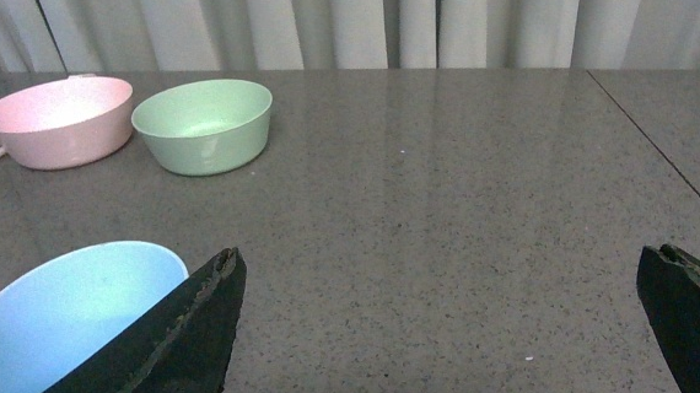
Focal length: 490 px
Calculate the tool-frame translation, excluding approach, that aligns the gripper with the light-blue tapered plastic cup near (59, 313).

15.3 cm left; 10.1 cm down

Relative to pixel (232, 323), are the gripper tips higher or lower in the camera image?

higher

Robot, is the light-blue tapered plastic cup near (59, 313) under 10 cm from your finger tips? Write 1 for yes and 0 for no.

0

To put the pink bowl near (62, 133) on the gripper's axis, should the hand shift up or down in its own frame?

down

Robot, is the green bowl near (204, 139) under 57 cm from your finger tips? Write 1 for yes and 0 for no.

1

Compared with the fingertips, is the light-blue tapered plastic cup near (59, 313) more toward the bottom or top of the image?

bottom

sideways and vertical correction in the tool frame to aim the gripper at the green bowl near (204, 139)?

15.1 cm left; 11.3 cm down

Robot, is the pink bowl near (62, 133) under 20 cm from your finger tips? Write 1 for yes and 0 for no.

0

